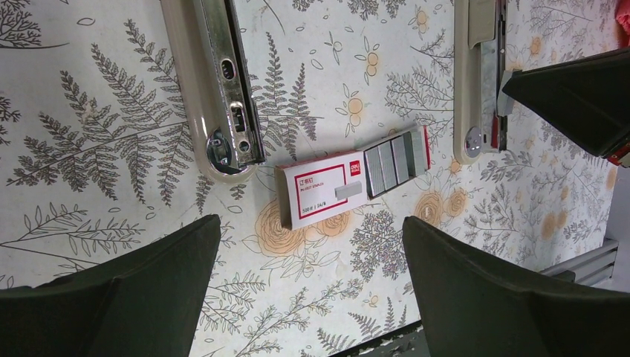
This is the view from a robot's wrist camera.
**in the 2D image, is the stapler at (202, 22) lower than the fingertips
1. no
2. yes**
1

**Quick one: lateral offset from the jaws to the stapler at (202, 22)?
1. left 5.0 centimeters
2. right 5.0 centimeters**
1

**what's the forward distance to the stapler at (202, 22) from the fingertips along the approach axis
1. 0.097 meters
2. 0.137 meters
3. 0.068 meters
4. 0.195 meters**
3

